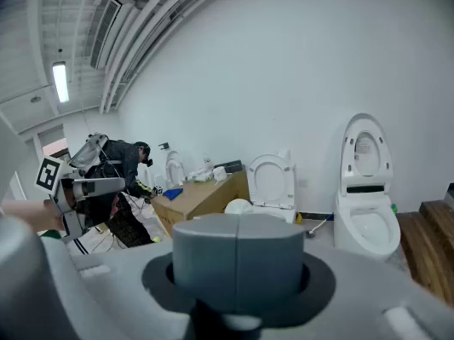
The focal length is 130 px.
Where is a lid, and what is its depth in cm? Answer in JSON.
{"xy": [271, 178], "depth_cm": 94.2}
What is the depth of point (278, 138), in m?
1.09
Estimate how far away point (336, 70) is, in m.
0.66
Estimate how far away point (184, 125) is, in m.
1.62
